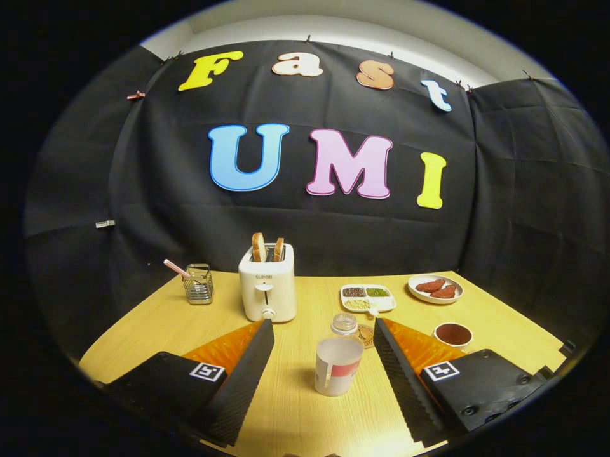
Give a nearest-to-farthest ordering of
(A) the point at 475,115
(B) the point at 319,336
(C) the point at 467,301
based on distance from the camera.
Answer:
1. (B) the point at 319,336
2. (C) the point at 467,301
3. (A) the point at 475,115

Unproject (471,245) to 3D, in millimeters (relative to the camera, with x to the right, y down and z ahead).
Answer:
(955, 101, 915)

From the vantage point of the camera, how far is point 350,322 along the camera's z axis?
0.673ft

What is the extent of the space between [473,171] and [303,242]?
42.55 inches

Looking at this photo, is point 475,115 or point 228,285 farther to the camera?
point 475,115

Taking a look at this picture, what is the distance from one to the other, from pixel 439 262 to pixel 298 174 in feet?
2.878

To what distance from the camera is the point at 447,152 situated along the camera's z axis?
0.835 m

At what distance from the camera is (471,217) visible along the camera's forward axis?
0.928m

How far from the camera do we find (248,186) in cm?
75.2

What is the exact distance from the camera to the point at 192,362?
6.9 centimetres

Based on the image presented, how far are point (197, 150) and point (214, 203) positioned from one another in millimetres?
263

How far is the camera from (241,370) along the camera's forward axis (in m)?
0.075

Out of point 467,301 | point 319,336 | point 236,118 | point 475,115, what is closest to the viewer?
point 319,336

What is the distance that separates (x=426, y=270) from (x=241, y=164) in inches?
40.79

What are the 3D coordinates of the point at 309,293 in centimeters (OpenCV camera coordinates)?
(1.1, 22.5, 60.1)

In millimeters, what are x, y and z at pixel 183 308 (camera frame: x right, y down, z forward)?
(-337, 240, 453)

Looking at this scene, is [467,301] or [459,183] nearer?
[467,301]

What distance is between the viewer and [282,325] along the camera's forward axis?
43.8 centimetres

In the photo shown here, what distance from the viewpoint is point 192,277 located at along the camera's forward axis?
483mm

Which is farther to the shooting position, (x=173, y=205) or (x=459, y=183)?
(x=459, y=183)

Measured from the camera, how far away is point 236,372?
73 mm

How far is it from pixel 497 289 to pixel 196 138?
1.711 meters

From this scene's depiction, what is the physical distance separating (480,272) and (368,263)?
28.28 inches
